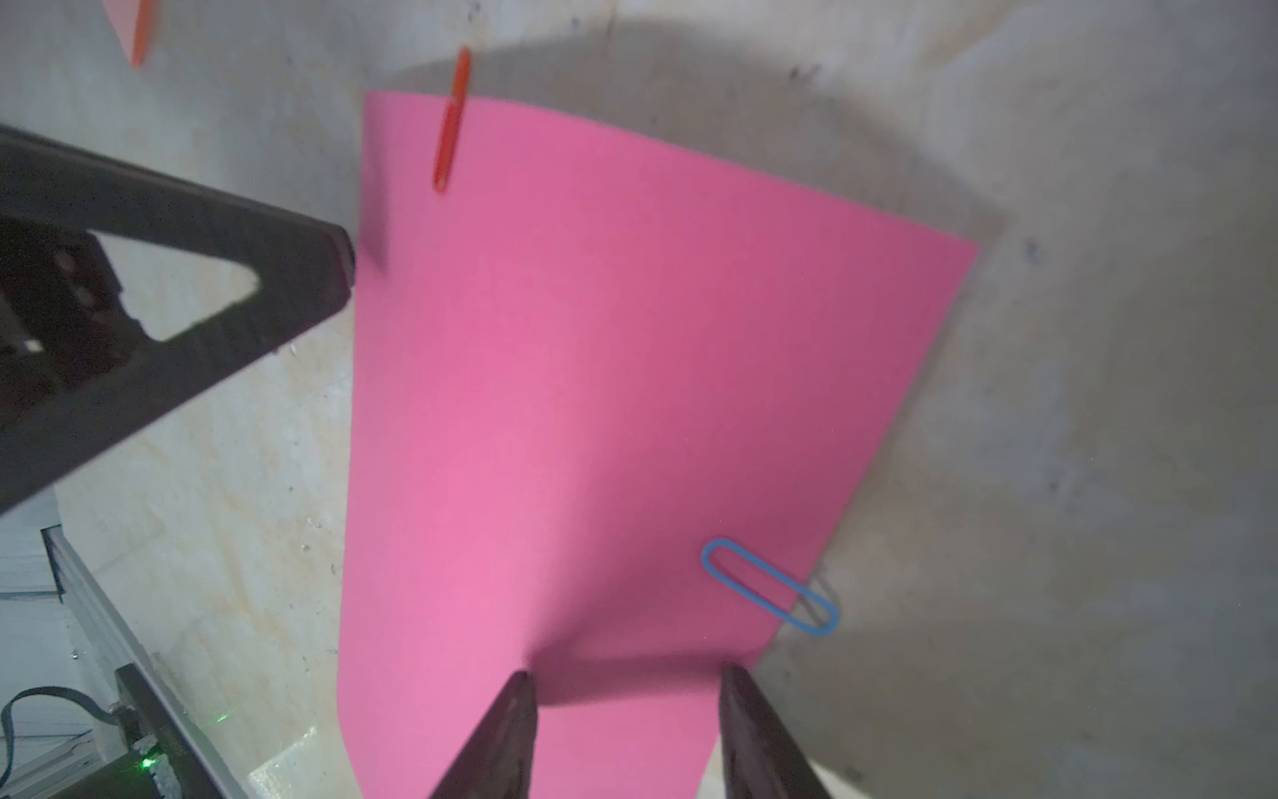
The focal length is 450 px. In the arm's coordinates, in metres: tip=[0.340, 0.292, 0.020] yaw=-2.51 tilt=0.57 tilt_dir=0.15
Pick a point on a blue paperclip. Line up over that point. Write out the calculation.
Blue paperclip: at (721, 542)
Spot straight below the gripper: (641, 671)
Gap right in the picture ≈ 0.016 m
Gap up in the picture ≈ 0.032 m
Picture right, in the arm's axes = (cos(yaw), sin(yaw)) = (cos(-2.51), sin(-2.51)) = (-0.807, -0.590)
Picture up, in the arm's axes = (-sin(yaw), cos(yaw)) = (0.590, -0.807)
Move = gap right * picture right + gap up * picture up = 0.016 * (-0.807, -0.590) + 0.032 * (0.590, -0.807) = (0.006, -0.035) m
Goal = tip + move = (0.340, 0.292) + (0.006, -0.035) = (0.346, 0.257) m
Distance to move = sqrt(0.006^2 + (-0.035)^2) = 0.036 m
Lined up before moving (within 0.02 m)? 0.036 >= 0.02, so no
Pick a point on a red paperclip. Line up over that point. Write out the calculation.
Red paperclip: at (463, 54)
Spot straight below the gripper: (641, 671)
Gap right in the picture ≈ -0.042 m
Gap up in the picture ≈ 0.119 m
Picture right, in the arm's axes = (cos(yaw), sin(yaw)) = (cos(-2.51), sin(-2.51)) = (-0.807, -0.590)
Picture up, in the arm's axes = (-sin(yaw), cos(yaw)) = (0.590, -0.807)
Move = gap right * picture right + gap up * picture up = -0.042 * (-0.807, -0.590) + 0.119 * (0.590, -0.807) = (0.104, -0.071) m
Goal = tip + move = (0.340, 0.292) + (0.104, -0.071) = (0.444, 0.221) m
Distance to move = sqrt(0.104^2 + (-0.071)^2) = 0.126 m
Lined up before moving (within 0.02 m)? 0.126 >= 0.02, so no
